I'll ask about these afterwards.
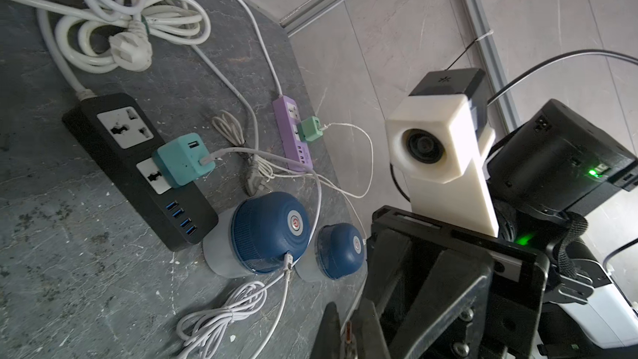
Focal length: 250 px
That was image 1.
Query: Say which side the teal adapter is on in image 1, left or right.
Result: left
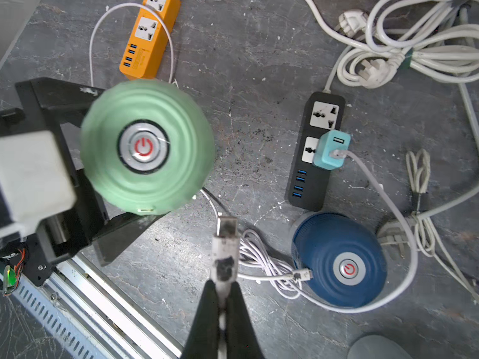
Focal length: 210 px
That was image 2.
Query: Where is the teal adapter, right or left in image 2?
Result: right
